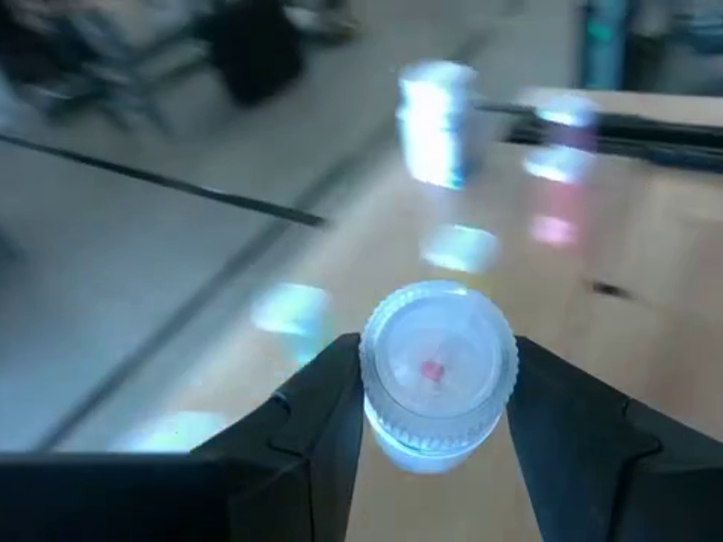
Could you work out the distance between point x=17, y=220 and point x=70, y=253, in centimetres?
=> 65.2
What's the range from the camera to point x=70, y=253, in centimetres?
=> 242.2
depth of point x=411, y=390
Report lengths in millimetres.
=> 94
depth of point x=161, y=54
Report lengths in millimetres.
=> 3150
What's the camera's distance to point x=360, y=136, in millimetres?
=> 2584
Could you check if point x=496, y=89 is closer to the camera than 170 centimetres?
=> No
